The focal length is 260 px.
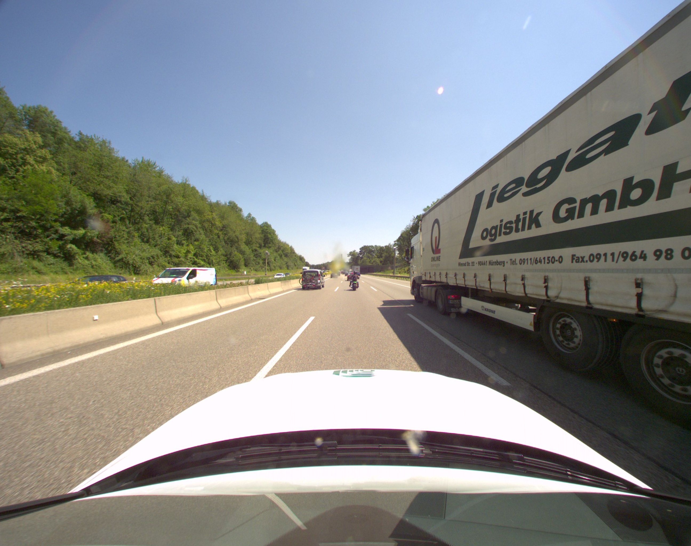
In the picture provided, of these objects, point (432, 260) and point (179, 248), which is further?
point (179, 248)

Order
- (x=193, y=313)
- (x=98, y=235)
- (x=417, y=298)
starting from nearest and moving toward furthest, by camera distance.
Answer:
(x=193, y=313) < (x=417, y=298) < (x=98, y=235)

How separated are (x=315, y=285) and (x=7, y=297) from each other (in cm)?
1760

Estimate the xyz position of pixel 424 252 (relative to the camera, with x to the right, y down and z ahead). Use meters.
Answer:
(3.31, -0.83, 11.56)

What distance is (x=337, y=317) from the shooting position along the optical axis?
880 cm

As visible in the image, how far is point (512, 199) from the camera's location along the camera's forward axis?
5.00 meters

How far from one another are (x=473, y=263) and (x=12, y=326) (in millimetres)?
9370

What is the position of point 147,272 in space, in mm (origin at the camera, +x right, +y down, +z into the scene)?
(-32303, 206, 41225)

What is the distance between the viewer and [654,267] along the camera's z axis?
266 centimetres

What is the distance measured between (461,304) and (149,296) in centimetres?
1000

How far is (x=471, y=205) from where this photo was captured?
22.2 ft

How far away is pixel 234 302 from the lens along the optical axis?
41.5 ft

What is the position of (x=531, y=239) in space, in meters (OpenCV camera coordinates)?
(3.15, -0.55, 4.48)

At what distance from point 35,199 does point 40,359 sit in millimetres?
39014

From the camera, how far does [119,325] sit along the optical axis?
21.3 ft

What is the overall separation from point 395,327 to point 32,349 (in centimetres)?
736

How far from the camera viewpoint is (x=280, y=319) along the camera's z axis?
851 cm

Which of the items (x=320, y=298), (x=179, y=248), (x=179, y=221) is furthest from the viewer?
(x=179, y=221)

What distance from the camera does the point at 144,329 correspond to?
7.07 m

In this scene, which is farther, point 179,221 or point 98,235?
point 179,221

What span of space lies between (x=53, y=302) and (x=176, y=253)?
5440 centimetres

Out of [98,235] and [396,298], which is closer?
[396,298]

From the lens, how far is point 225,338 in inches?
239
